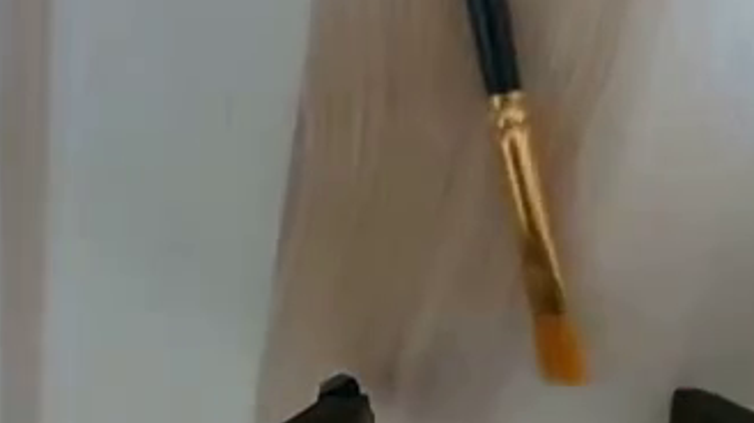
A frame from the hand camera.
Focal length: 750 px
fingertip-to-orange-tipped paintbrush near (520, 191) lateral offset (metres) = left 0.002
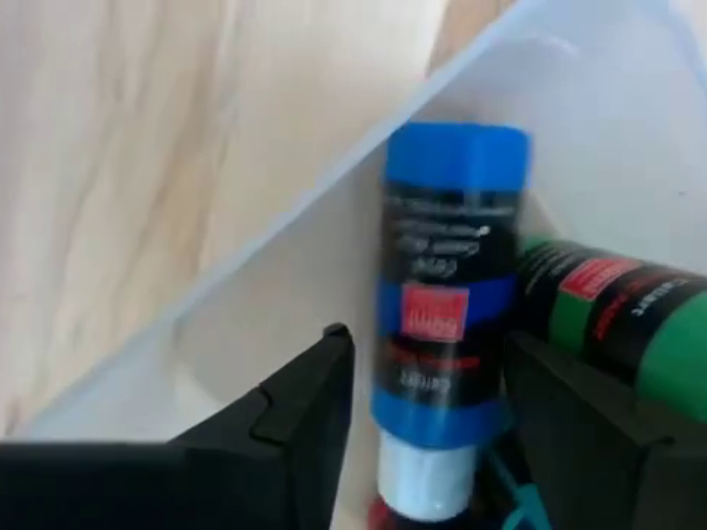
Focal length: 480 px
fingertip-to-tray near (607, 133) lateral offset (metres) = right 0.037
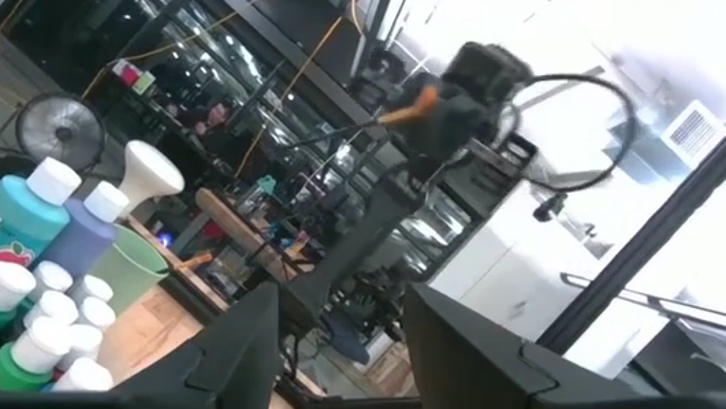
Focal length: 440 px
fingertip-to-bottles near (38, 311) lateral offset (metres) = left 0.184
